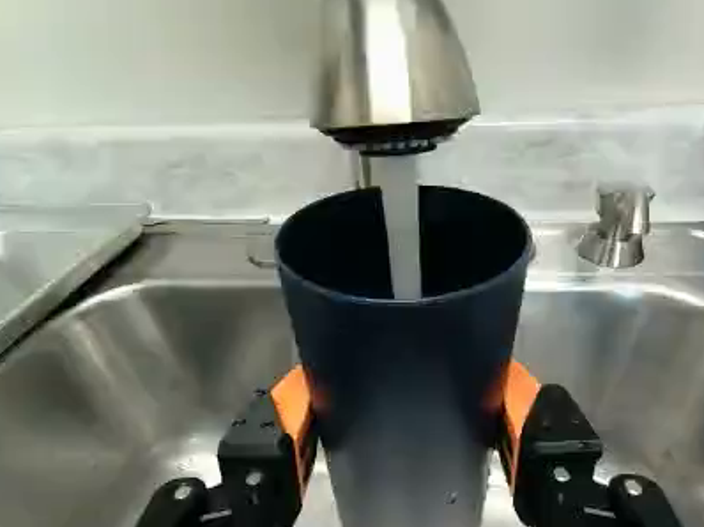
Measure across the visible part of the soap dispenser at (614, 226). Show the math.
Physical span ≈ 6.8 cm
Edge pixels: (607, 268), (623, 182)
Span in the image = sqrt((623 - 607)^2 + (268 - 182)^2) = 87 px
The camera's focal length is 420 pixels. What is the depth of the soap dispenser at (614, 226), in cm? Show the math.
Distance = focal length * physical span / span in the image = 420 * 6.8 / 87 = 32.8 cm
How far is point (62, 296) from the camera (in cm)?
34.2
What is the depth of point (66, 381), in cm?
34.8
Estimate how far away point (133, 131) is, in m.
0.436
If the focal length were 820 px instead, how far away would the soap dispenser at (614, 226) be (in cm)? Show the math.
Distance = focal length * physical span / span in the image = 820 * 6.8 / 87 = 64.1 cm
